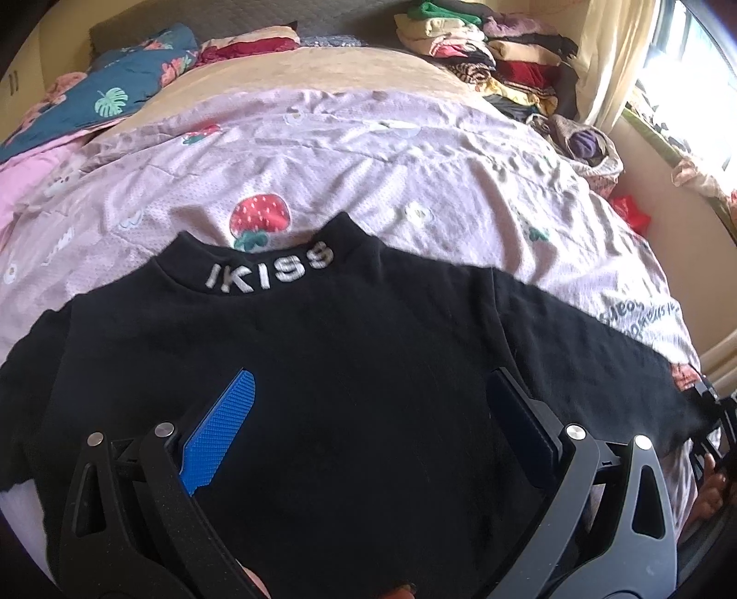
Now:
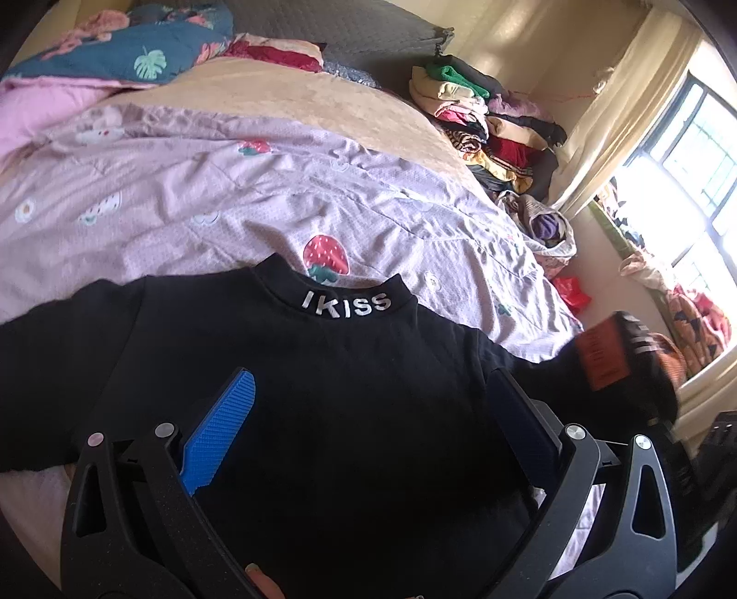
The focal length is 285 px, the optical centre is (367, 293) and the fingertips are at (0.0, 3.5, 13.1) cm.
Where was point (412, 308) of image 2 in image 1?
[367, 254]
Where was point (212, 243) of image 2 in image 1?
[136, 243]
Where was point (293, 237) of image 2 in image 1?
[215, 207]
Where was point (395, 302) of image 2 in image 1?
[339, 250]
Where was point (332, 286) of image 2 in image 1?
[259, 251]
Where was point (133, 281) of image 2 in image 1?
[67, 304]
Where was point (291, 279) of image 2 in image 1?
[197, 256]
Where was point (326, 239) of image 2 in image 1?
[263, 198]
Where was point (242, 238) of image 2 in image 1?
[167, 227]
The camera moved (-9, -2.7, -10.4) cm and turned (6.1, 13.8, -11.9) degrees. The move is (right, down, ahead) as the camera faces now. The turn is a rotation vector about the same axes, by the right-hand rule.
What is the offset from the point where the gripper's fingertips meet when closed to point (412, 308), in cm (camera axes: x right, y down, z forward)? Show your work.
Same point in image 1: (367, 254)
Lens distortion: small
Without the rotation = (367, 254) rotated by (-6.1, -13.8, 11.9) degrees = (303, 278)
Parallax in x = 303 - 412 = -109 px
Pixels from centre = 303 - 367 = -64 px
Depth = (focal length * move right - pixels from centre * move ahead) / parallax = (285 * (-9) - (-64) * (-10.4)) / (-109) = (-2565 - 665.6) / (-109) = -3230.6 / (-109) = 29.6 cm
Right of the camera = (x - centre x) * depth / focal length = (412 - 367) * 29.6 / 285 = 4.7 cm
Down from the camera = (y - centre y) * depth / focal length = (308 - 293) * 29.6 / 285 = 1.6 cm
From the fingertips = (right, down, depth) - fingertips = (4.7, 1.6, 29.6) - (0.0, 3.5, 13.1) = (4.7, -1.9, 16.5) cm
Between the fingers? no
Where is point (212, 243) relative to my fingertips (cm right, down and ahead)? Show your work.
Same point in image 1: (136, 243)
Lens distortion: too large to triangulate
Estimated depth ~ 25.5 cm
Right of the camera ~ -15.8 cm
Down from the camera ~ -5.2 cm
From the fingertips = (right, down, depth) - fingertips = (-15.8, -5.2, 25.5) - (0.0, 3.5, 13.1) = (-15.8, -8.7, 12.4) cm
Between the fingers? no
